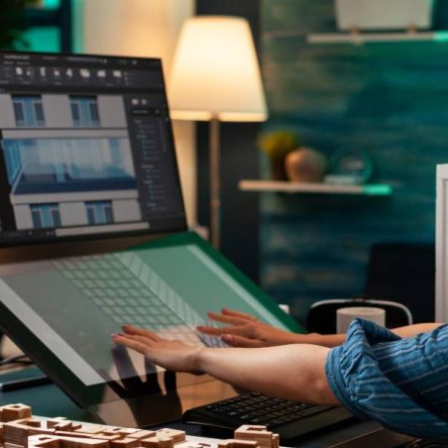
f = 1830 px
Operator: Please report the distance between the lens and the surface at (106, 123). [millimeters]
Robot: Looks like 3465 millimeters.
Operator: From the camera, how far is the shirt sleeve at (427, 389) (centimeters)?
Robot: Estimated at 275.7 centimeters.
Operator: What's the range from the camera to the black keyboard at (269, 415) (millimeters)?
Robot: That's 3073 millimeters.
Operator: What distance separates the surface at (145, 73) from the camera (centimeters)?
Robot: Depth: 355.7 centimeters.
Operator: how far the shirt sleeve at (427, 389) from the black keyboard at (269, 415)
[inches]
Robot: Straight line: 15.9 inches.
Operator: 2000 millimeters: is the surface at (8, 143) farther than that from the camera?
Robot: yep
